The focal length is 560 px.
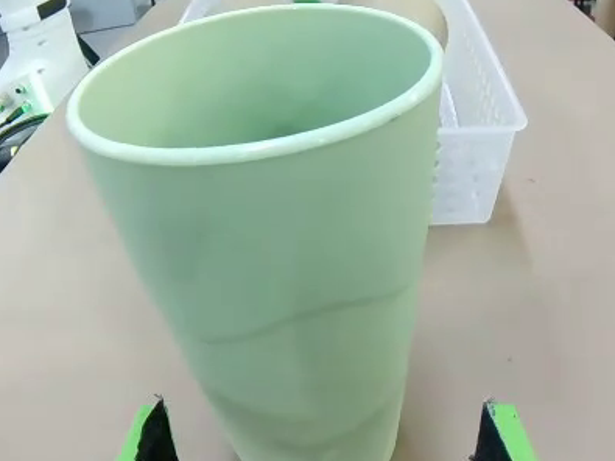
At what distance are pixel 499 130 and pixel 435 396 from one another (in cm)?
12.7

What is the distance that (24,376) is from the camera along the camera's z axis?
26.3cm

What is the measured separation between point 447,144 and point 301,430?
0.17m

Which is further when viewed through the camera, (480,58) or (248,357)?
(480,58)

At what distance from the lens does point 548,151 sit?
0.37 metres

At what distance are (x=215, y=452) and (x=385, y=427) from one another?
0.08 meters

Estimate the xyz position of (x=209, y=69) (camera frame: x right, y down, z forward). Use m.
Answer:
(-0.028, -0.045, 0.153)

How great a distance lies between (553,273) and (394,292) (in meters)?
0.18

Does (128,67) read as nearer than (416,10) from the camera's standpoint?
Yes

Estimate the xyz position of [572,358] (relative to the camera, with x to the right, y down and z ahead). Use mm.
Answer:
(120, 58, 234)

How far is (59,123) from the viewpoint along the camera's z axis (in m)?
0.50

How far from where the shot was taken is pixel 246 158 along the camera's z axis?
91 mm

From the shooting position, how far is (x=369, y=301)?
0.12 m

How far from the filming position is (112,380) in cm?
25.6

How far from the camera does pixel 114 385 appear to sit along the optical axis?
0.25 m

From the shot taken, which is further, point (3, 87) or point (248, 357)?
point (3, 87)

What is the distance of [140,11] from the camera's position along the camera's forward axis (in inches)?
144.39
